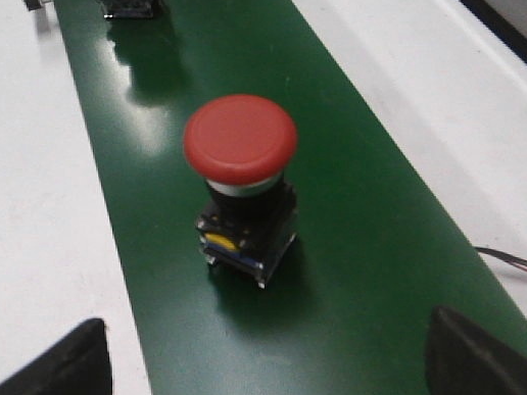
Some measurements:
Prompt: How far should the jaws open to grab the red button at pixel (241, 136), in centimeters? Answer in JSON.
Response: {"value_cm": 3.7}

